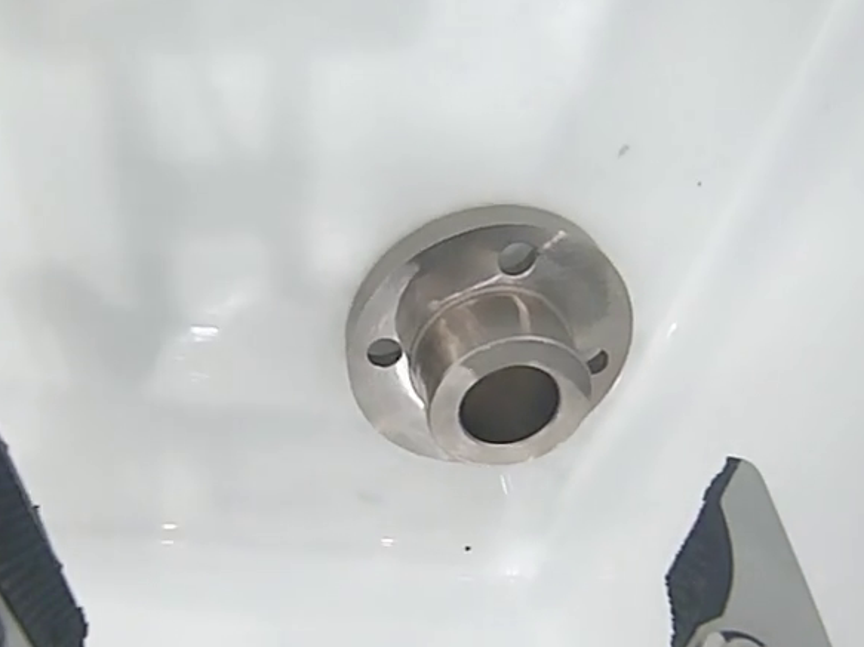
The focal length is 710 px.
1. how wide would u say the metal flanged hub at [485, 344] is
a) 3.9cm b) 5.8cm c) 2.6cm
b
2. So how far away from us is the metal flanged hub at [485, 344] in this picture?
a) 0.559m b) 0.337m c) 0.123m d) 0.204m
c
